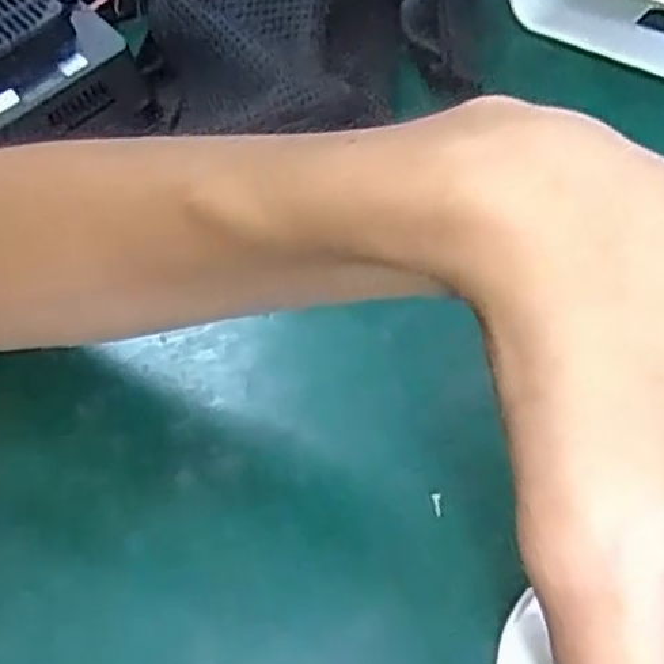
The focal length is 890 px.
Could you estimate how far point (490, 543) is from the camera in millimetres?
280

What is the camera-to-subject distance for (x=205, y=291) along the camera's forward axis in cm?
22.9

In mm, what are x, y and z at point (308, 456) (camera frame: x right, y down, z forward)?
(-8, 41, 307)

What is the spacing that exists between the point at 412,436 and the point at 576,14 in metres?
0.27

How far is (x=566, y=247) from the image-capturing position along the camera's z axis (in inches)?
6.26

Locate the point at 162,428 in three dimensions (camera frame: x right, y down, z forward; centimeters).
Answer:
(-5.9, 3.2, 31.7)

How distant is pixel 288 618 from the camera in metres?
0.27

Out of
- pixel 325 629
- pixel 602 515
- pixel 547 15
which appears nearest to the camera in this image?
pixel 602 515

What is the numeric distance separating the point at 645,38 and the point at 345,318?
0.24 m

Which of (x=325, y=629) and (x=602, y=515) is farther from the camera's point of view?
(x=325, y=629)

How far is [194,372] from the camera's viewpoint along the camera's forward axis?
1.084ft

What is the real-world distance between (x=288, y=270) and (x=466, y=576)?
0.12 metres

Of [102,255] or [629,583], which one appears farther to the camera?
[102,255]

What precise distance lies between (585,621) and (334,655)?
0.12 metres

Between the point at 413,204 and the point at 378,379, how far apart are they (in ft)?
0.50

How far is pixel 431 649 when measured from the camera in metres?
0.26

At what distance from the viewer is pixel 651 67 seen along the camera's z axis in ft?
1.41

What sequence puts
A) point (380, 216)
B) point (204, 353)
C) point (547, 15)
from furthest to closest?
point (547, 15), point (204, 353), point (380, 216)

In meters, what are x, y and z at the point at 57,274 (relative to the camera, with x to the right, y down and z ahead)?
(-0.073, -0.016, 0.238)

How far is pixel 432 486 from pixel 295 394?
0.201 feet

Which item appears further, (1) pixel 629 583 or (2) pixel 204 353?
(2) pixel 204 353

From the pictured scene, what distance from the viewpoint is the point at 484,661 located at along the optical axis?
0.26 meters

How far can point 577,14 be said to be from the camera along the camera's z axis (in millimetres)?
454
